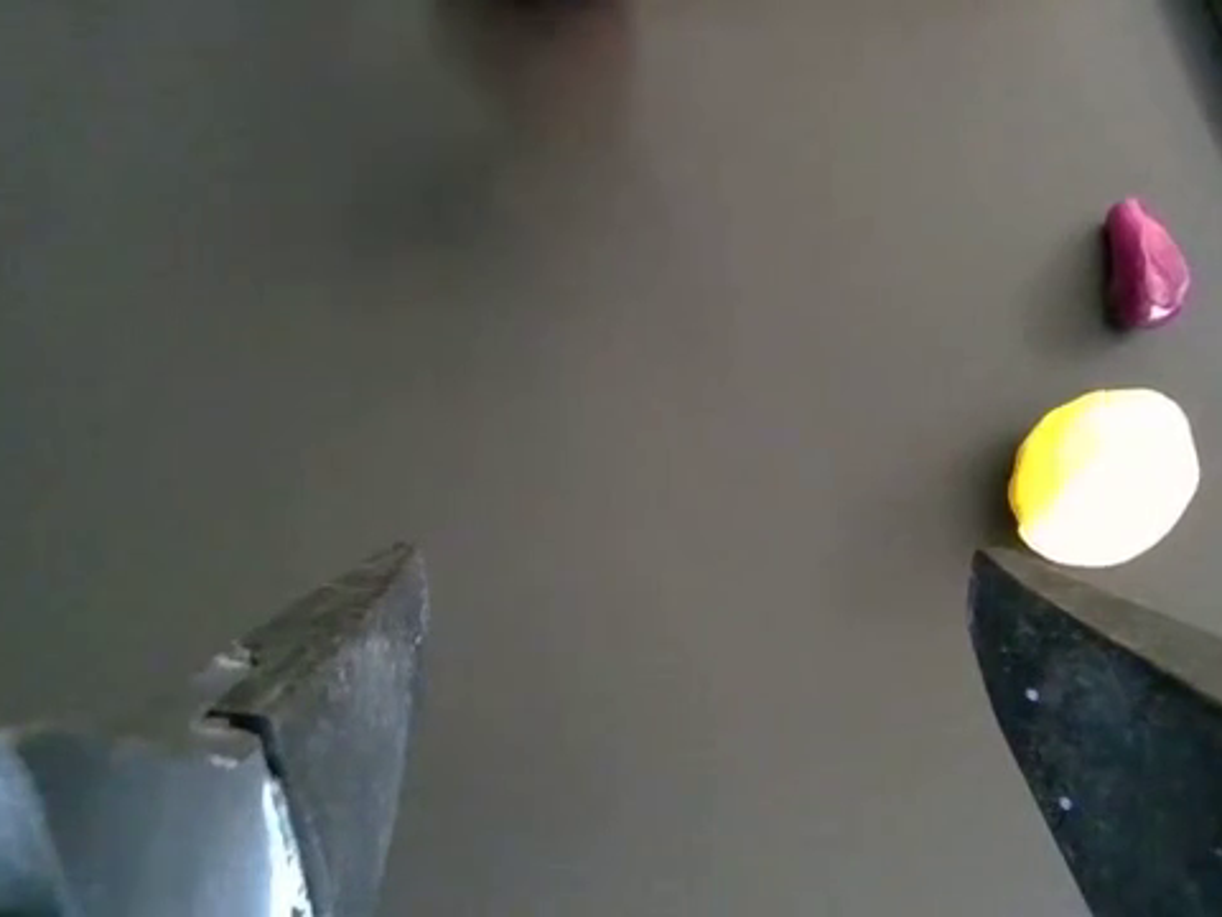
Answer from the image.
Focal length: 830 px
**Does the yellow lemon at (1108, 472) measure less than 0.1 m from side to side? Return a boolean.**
True

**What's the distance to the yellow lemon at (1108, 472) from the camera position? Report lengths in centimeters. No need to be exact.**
~26 cm

